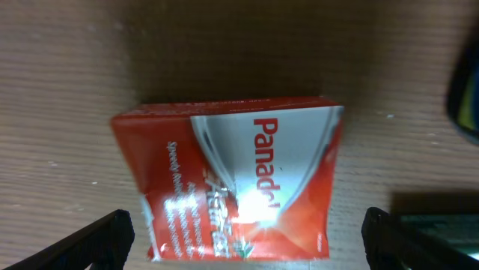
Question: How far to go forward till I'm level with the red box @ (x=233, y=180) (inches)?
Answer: 0.2 in

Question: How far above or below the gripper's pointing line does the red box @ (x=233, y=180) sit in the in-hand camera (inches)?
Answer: 0.6 in up

